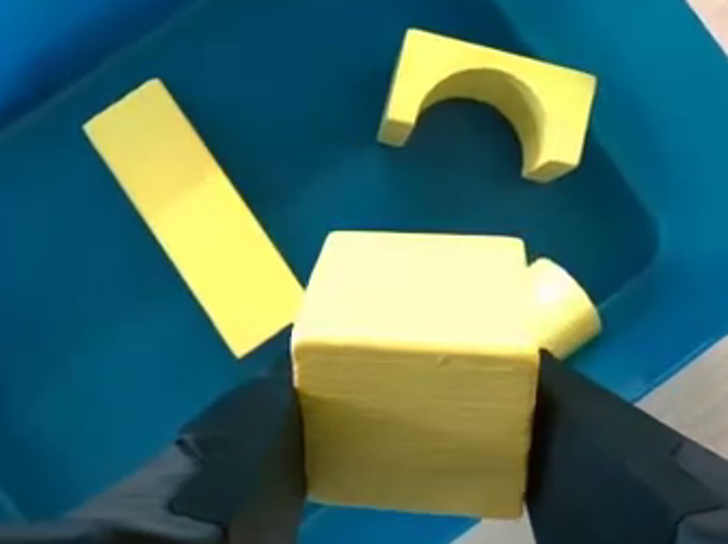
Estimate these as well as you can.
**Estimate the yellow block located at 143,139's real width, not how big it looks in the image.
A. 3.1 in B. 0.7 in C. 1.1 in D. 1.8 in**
C

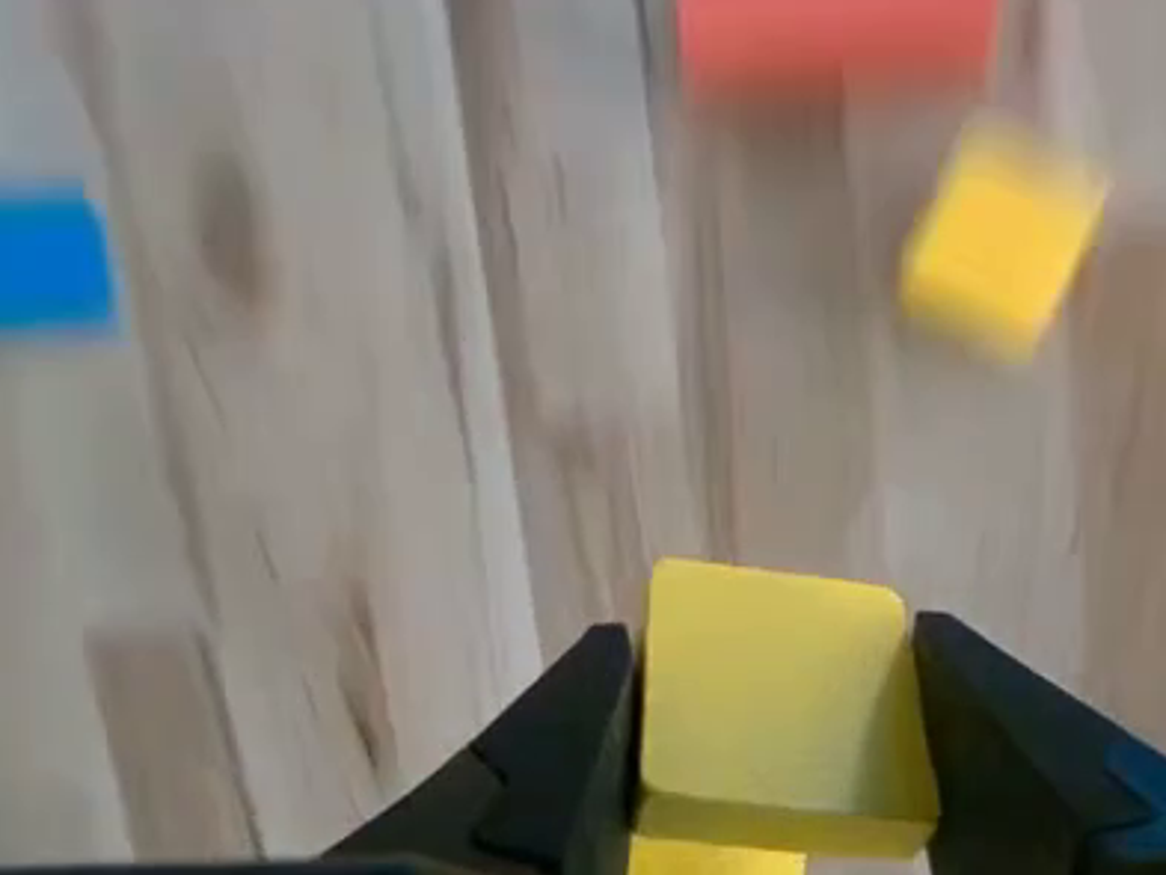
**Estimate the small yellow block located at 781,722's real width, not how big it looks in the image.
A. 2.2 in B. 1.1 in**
B

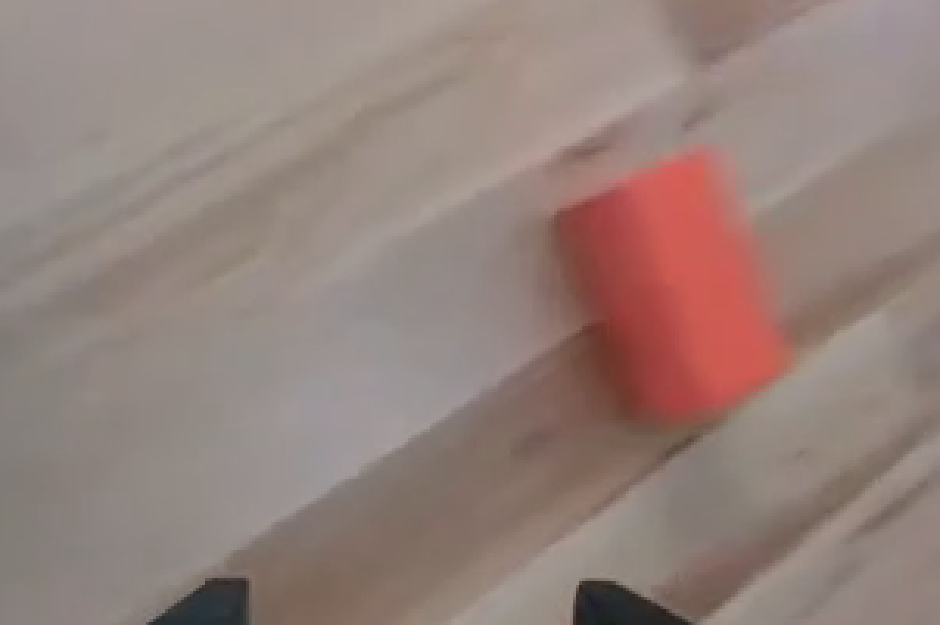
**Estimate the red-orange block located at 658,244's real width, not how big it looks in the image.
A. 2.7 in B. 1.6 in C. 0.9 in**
B

